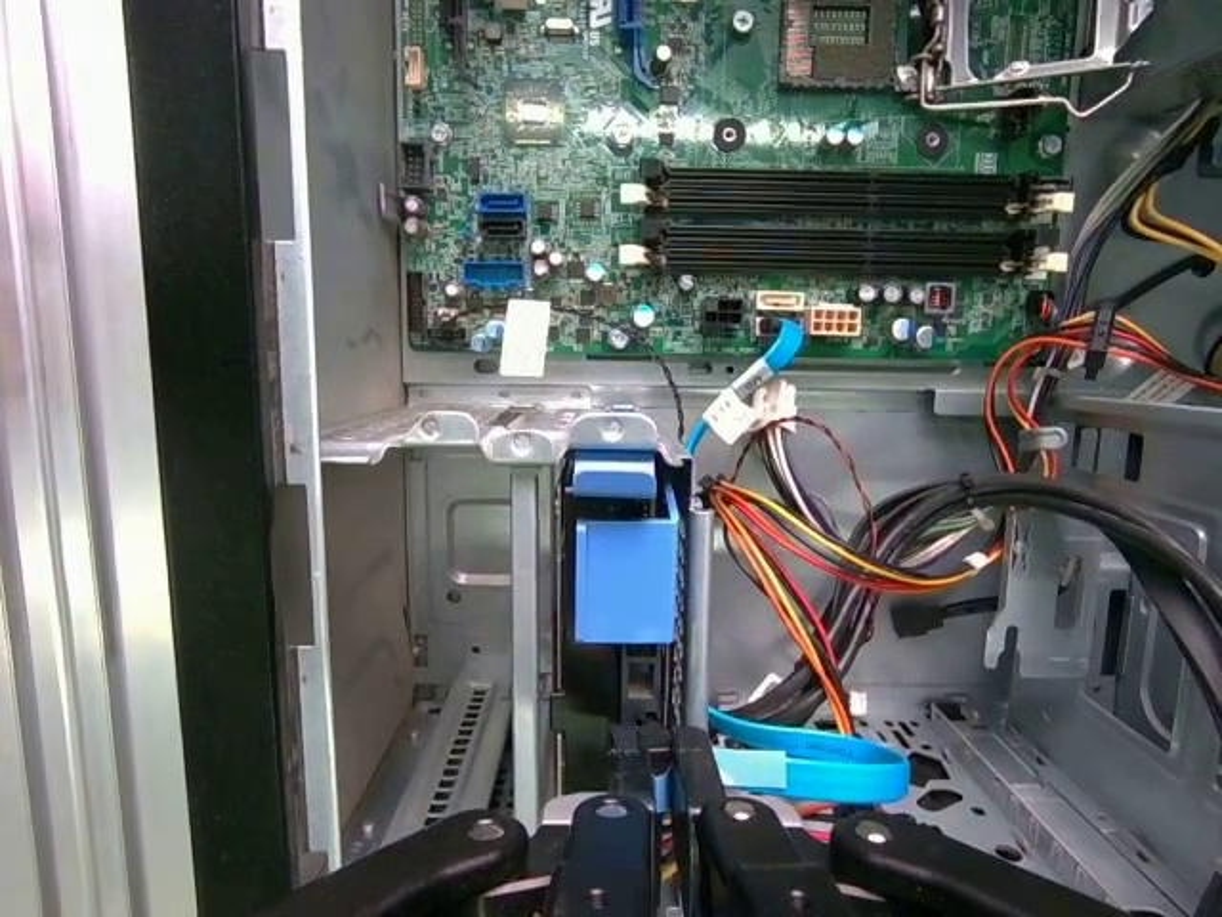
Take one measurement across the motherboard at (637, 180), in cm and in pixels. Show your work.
True size: about 23.8 cm
Edges: (400, 180), (1060, 180)
Size in pixels = 1060 - 400 = 660 px
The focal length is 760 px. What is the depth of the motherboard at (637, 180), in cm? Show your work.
Depth = focal length * true size / size in pixels = 760 * 23.8 / 660 = 27.4 cm
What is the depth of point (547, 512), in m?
0.16
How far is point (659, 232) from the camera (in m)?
0.27
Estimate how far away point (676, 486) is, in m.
0.16
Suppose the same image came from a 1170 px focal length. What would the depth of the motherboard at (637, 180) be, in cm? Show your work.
Depth = focal length * true size / size in pixels = 1170 * 23.8 / 660 = 42.2 cm
